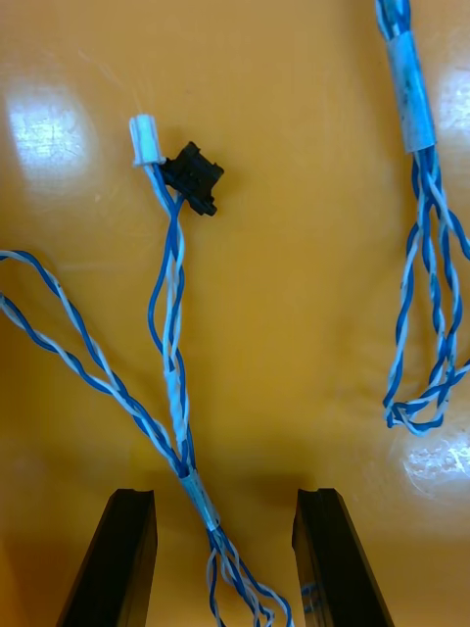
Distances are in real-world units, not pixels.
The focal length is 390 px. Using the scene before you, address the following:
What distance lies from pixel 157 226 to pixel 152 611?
0.121 meters

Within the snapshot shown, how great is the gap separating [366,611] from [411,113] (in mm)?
91

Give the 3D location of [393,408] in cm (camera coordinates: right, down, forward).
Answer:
(3.6, 2.1, 8.4)

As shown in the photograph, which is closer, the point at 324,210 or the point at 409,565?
the point at 324,210

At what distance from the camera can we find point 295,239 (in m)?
0.083

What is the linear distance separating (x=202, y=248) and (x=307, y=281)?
25mm

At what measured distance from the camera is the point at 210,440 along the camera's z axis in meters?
0.101

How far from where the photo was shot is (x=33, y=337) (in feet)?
0.288

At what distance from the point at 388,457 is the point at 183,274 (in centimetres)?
7.1

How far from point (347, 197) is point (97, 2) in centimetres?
6.0

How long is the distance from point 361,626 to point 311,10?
111mm

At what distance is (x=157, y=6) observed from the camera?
2.78 inches

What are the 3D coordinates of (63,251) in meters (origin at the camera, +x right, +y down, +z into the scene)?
(-0.037, -0.014, 0.086)

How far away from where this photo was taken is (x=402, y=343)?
0.260ft

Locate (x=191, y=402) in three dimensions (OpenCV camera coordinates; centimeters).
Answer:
(-0.9, 2.2, 9.7)

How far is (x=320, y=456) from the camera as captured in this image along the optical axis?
10.1 centimetres

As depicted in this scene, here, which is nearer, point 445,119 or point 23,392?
point 445,119

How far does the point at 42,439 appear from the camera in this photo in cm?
10.3

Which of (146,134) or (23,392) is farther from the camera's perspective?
(23,392)

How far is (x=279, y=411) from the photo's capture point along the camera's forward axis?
0.097 meters

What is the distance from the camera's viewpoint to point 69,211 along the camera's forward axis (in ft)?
0.273
